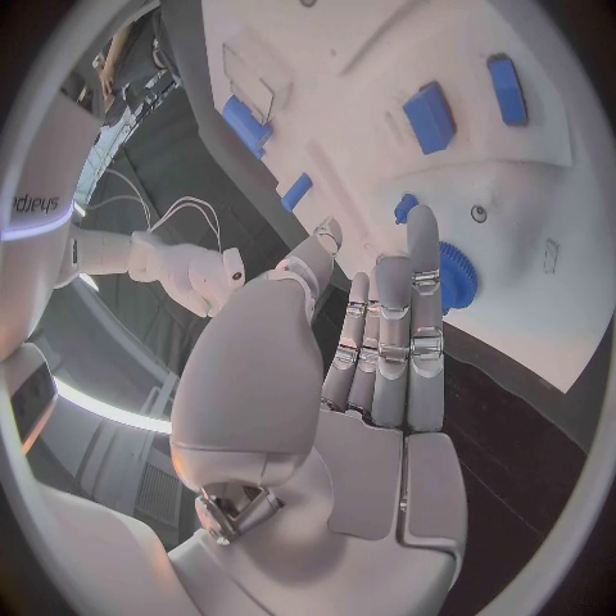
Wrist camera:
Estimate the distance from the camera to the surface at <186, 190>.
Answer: 82.7 centimeters
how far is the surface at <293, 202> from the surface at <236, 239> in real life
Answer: 103.4 centimeters
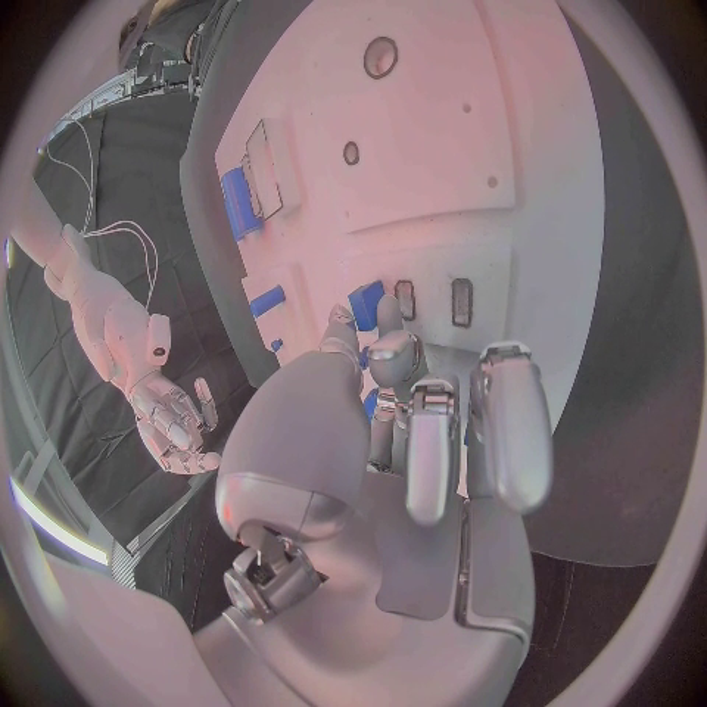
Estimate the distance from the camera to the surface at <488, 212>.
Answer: 7.8 centimeters
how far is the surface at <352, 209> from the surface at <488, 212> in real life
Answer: 8.3 centimeters
